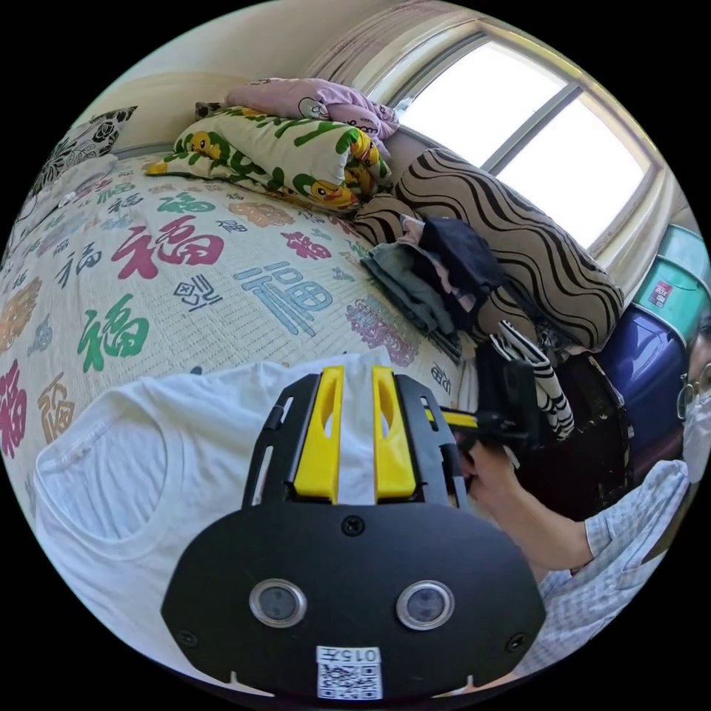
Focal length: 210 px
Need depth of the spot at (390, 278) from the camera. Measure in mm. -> 509 millimetres
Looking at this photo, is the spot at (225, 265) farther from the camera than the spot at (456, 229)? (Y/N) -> N
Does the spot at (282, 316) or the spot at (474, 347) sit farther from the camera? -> the spot at (474, 347)
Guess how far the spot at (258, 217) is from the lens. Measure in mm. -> 427 millimetres
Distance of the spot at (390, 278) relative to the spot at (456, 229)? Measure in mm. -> 215 millimetres
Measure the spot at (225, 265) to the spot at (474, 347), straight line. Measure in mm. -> 750 millimetres
